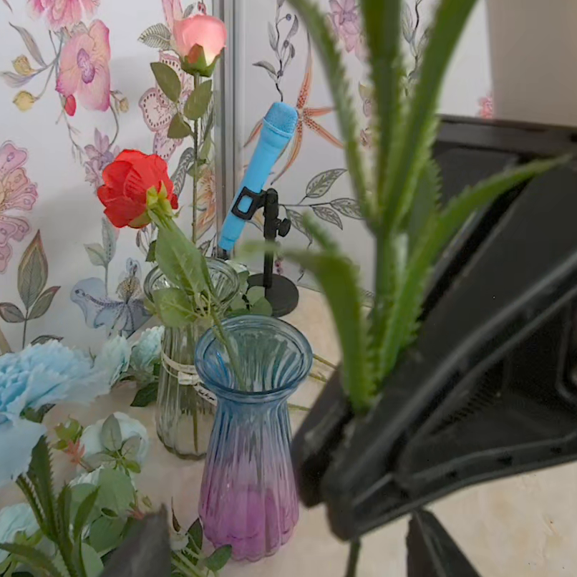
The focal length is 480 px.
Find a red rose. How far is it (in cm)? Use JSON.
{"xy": [137, 173], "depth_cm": 45.2}
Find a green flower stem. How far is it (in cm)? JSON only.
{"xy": [190, 570], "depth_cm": 45.5}
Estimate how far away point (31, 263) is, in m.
0.555
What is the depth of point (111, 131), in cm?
63.0
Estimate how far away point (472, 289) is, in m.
0.089
